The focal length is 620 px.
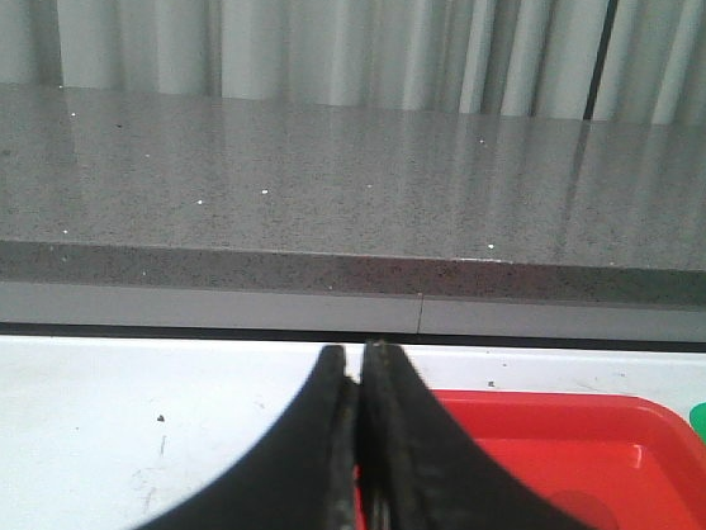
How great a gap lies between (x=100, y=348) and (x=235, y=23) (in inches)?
27.57

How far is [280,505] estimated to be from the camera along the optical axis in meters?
0.07

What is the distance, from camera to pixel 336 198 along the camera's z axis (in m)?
0.70

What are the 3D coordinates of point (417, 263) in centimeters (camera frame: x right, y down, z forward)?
(6.0, -0.2, 57.1)

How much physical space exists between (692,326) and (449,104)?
67.8 centimetres

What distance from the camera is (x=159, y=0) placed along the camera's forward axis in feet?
3.48

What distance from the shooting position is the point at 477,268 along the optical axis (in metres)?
0.57

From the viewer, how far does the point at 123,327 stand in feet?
1.99

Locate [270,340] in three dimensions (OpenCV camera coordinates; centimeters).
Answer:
(-8.0, 7.3, 61.0)

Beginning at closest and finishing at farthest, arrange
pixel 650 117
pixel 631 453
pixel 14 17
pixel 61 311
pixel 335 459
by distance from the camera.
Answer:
pixel 335 459 → pixel 631 453 → pixel 61 311 → pixel 14 17 → pixel 650 117

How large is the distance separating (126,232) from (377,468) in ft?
1.75

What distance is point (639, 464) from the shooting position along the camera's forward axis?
47.8 cm

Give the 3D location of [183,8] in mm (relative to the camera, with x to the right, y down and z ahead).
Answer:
(-295, -447, 1082)

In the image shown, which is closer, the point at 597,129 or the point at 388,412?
the point at 388,412

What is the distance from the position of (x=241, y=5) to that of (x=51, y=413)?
0.80m

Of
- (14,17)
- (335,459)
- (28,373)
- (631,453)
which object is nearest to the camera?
(335,459)

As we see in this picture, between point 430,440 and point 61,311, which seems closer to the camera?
point 430,440

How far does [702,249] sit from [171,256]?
1.713 ft

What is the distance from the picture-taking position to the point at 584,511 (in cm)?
33.2

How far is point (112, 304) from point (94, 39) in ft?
2.31

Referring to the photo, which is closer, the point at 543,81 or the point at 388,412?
the point at 388,412

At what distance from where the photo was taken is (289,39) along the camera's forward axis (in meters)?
1.12

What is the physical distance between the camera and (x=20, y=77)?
44.38 inches
